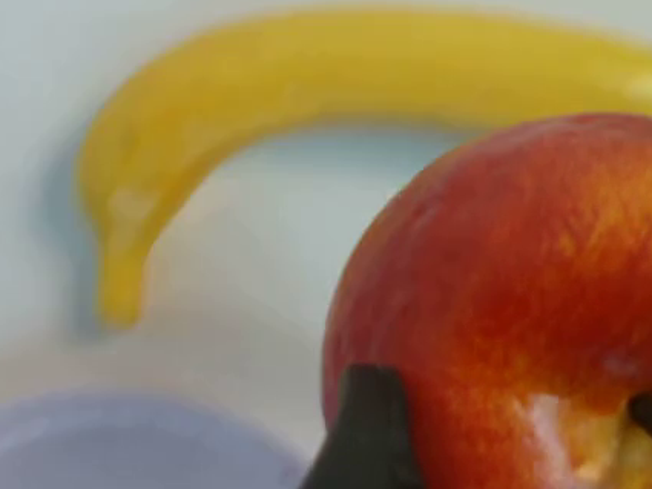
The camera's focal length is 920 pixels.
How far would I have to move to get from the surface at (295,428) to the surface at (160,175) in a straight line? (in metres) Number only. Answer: 0.084
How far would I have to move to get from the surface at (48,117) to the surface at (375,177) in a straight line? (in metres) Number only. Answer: 0.103
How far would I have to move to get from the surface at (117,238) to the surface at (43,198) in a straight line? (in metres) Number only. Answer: 0.040
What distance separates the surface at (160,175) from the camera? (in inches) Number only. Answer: 9.8
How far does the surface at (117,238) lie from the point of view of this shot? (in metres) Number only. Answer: 0.260
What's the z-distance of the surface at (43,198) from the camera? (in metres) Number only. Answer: 0.284
